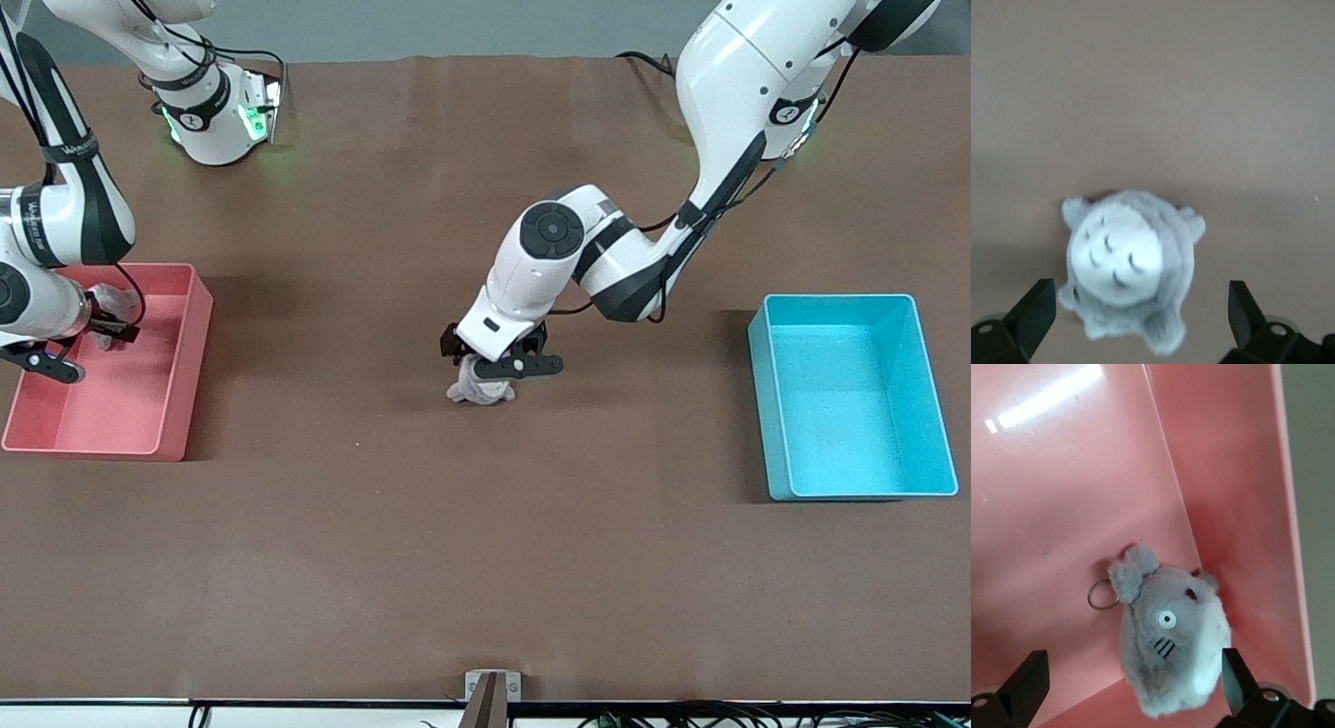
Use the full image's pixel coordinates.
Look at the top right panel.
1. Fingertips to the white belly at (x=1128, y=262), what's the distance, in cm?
2.1 cm
